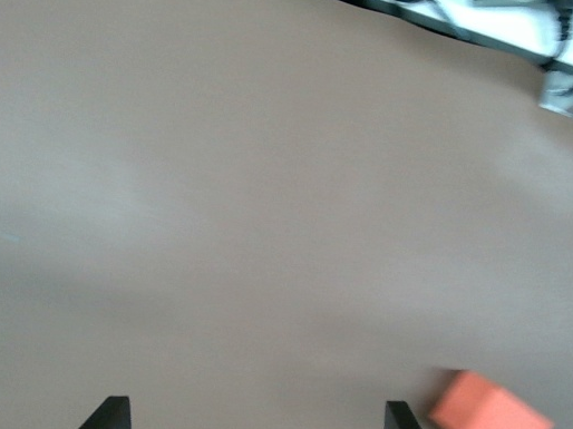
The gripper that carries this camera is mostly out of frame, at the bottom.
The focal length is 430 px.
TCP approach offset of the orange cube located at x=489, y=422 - 22 centimetres
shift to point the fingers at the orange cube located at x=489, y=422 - Right: 20 centimetres and down: 11 centimetres
